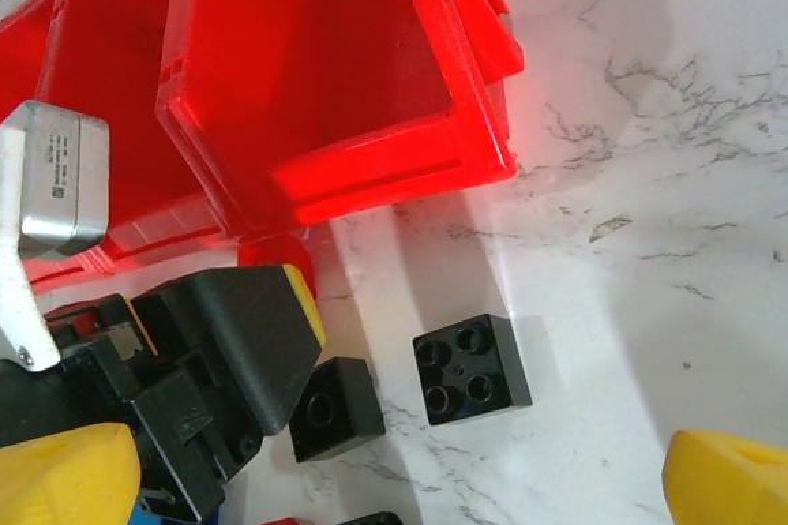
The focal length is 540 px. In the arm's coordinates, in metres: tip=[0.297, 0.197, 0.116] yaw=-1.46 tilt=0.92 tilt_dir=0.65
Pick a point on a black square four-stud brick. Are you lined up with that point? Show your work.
Black square four-stud brick: pixel (469, 371)
Going straight down, the gripper lands at: (579, 441)
Error right in the picture ≈ -0.028 m
Error up in the picture ≈ 0.022 m
Picture right, in the arm's axes = (cos(yaw), sin(yaw)) = (cos(-1.46), sin(-1.46)) = (0.111, -0.994)
Picture up, in the arm's axes = (-sin(yaw), cos(yaw)) = (0.994, 0.111)
Move = error right · picture right + error up · picture up = -0.028 · (0.111, -0.994) + 0.022 · (0.994, 0.111) = (0.019, 0.030) m
Goal = tip + move = (0.297, 0.197) + (0.019, 0.030) = (0.316, 0.227) m
Length of the move = √(0.019² + 0.030²) = 0.036 m
Lined up (within 0.02 m)? 0.036 ≥ 0.02, so no
